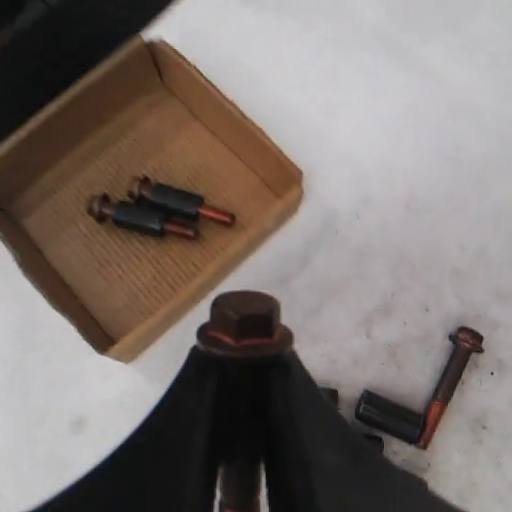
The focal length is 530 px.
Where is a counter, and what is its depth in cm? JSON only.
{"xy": [446, 129], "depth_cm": 36.7}
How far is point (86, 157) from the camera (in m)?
0.381
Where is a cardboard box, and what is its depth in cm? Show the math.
Position in the image: (104, 281)
Opposite edges: (35, 285), (232, 104)
Span in pixels = √((232 - 35)² + (285 - 104)²) = 268 px
Actual span ≈ 16.6 cm
Distance = focal length · actual span / span in pixels = 530 · 16.6 / 268 = 32.8 cm
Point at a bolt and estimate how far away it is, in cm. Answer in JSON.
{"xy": [244, 324], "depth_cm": 10.1}
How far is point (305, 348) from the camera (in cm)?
32.7
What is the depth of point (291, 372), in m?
0.100
